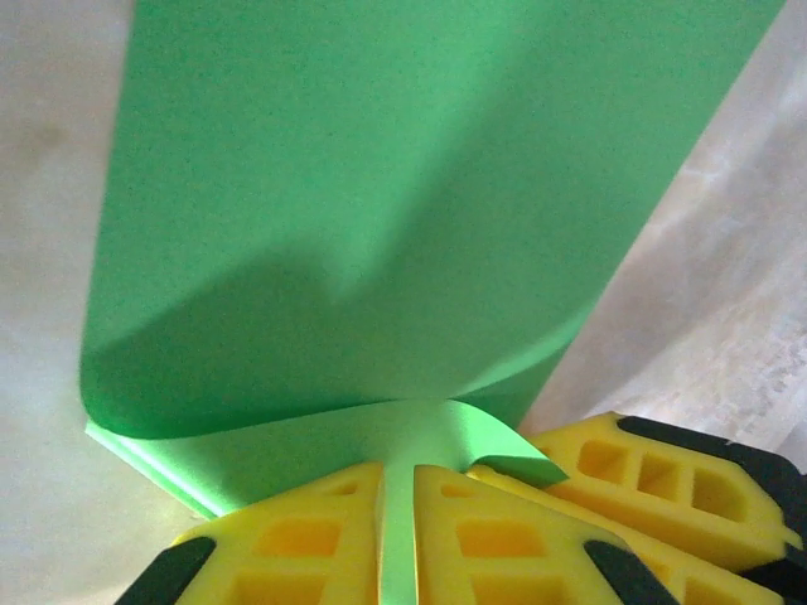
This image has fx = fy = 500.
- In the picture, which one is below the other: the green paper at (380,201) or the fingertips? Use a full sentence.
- The fingertips appear below the green paper at (380,201) in the picture.
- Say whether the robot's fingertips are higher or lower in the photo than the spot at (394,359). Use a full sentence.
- In the photo, the robot's fingertips appear lower than the spot at (394,359).
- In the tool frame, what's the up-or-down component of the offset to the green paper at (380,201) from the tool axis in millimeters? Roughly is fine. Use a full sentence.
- In the wrist camera image, the vertical offset of the green paper at (380,201) from the gripper's pointing line is 55 millimetres up.
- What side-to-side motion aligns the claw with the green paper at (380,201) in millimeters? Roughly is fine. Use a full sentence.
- I need to move sideways to line up with the green paper at (380,201), and the move is 3 millimetres to the left.
